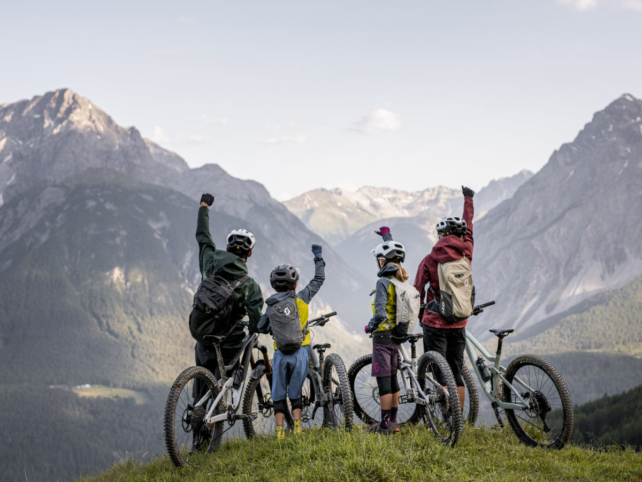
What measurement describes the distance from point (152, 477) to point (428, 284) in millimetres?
5562

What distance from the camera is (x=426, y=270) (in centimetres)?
898

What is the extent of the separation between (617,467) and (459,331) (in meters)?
2.94

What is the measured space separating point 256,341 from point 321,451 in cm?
273

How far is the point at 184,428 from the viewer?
791 centimetres

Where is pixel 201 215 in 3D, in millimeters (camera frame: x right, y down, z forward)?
(-2270, -482, 9609)

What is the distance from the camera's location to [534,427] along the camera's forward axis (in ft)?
27.3

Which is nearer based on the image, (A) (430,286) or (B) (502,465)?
(B) (502,465)

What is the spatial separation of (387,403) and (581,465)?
2.87 metres

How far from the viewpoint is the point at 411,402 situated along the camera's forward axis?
27.6ft

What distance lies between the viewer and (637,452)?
27.5ft

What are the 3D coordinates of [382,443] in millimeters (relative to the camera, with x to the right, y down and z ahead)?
(827, 2711, 6777)

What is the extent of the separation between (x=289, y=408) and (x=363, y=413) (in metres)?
1.56

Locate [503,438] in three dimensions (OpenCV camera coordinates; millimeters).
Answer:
(3017, 3264, 8359)

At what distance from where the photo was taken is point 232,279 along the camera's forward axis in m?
8.82

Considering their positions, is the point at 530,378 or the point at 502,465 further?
the point at 530,378

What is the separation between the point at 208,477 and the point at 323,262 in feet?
13.7

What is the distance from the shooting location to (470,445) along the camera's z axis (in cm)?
740

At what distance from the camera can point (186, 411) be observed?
7.98 meters

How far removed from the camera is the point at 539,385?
823 centimetres
